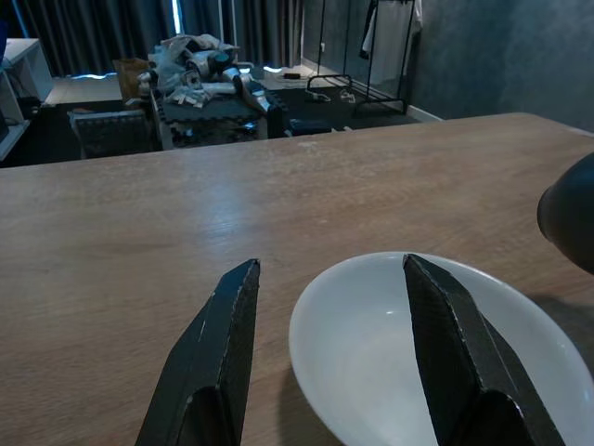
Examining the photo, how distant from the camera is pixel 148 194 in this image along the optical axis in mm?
384

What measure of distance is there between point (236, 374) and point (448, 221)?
1.064ft

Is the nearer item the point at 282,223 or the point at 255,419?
the point at 255,419

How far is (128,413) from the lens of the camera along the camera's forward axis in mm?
194

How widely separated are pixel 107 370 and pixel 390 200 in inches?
11.36

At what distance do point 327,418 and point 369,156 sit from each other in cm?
37.8

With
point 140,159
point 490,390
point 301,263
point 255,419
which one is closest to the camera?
point 490,390

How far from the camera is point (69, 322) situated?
0.799 ft

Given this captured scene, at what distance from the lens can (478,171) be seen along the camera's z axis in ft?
1.52

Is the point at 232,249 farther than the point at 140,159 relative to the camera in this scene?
No

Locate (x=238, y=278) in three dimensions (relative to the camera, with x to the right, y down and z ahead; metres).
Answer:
(-0.015, 0.014, 0.095)

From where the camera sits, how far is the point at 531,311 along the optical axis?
0.21m

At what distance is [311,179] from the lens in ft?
1.40

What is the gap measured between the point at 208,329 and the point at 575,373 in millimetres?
186

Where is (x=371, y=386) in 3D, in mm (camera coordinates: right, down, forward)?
(39, 87, 204)

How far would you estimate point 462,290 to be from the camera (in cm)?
8.7

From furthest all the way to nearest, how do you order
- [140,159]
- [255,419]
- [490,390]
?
1. [140,159]
2. [255,419]
3. [490,390]

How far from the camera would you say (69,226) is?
336 millimetres

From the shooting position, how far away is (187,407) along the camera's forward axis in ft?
0.21

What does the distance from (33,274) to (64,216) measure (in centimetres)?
8.3

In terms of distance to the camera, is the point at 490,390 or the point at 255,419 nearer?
the point at 490,390

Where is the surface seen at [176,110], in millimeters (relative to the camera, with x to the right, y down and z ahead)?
(-483, -440, 1508)

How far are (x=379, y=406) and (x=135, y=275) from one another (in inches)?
7.54
